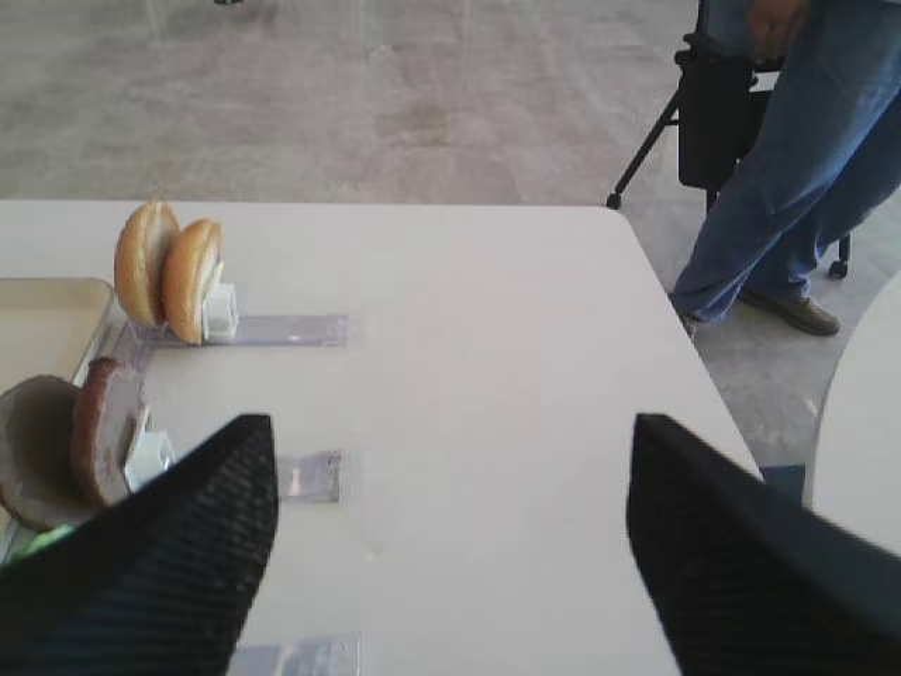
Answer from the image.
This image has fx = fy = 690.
How far ahead of your fingertips is the meat patties at column 85, row 437, counting only the way the gripper faces, in m? No need to be exact. Return JSON. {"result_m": 0.21}
L/R offset to the meat patties at column 85, row 437 from the tips, in m? No need to be exact. Return JSON. Count right as positive. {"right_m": -0.19}
